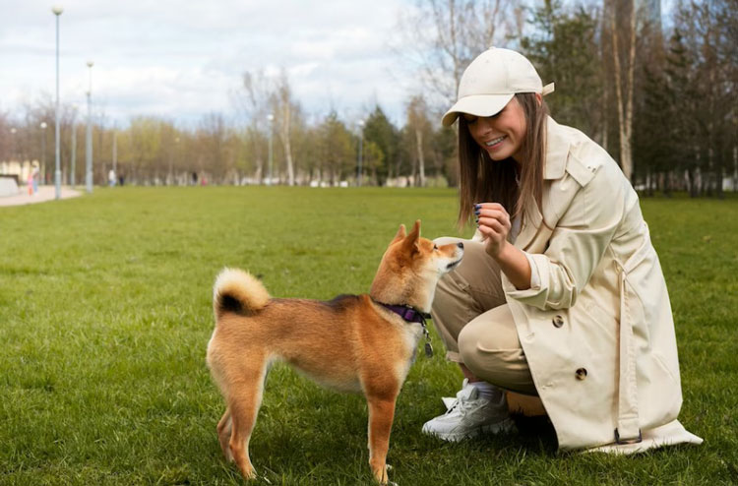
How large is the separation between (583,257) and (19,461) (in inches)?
107

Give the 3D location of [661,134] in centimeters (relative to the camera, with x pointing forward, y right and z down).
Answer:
(3891, 1669, -620)

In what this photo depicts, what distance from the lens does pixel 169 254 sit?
10961 millimetres

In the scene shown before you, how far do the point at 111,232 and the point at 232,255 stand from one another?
4890mm

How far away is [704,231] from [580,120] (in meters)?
23.5

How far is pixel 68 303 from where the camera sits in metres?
6.59

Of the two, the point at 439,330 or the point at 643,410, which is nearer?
the point at 643,410

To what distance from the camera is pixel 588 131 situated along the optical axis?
127 ft

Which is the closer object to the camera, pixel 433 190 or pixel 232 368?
pixel 232 368

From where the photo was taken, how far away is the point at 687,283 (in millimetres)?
8266

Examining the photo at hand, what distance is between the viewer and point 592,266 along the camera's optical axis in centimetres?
305

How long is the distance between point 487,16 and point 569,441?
36870 mm

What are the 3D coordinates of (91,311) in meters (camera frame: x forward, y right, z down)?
(6.25, -2.55, 0.63)

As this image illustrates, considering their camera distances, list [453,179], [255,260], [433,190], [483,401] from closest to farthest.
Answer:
1. [483,401]
2. [255,260]
3. [433,190]
4. [453,179]

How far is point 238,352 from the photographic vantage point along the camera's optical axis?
280 cm

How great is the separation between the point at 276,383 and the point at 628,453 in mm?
2163

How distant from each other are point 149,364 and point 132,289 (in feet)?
10.2

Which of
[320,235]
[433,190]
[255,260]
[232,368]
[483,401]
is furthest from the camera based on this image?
[433,190]

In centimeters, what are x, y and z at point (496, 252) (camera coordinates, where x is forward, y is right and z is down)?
(286, 53, 4)

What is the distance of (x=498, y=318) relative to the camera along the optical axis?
3215 millimetres

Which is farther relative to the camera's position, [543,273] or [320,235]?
[320,235]

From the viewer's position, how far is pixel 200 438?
3.40 meters

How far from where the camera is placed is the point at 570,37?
36344mm
